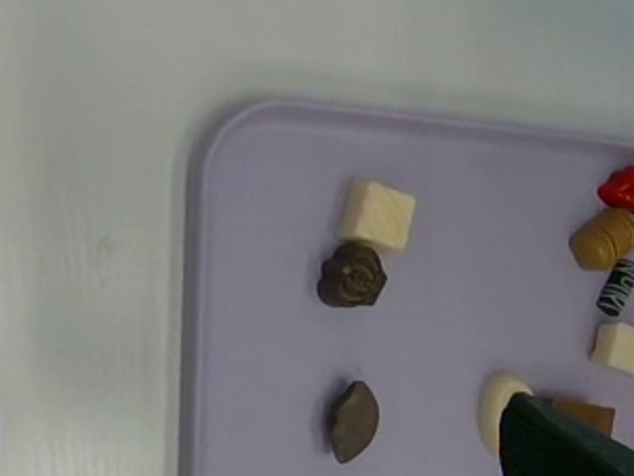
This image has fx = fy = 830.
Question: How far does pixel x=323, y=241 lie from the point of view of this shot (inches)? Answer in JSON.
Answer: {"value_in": 13.3}

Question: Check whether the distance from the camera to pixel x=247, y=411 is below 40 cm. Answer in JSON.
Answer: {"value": true}

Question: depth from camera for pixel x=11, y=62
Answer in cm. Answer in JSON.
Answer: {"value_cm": 29.4}

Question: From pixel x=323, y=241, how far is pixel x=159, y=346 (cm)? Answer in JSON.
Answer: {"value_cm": 7.9}

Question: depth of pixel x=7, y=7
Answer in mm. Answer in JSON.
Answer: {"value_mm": 295}

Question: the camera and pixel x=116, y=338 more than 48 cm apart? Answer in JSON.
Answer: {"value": false}

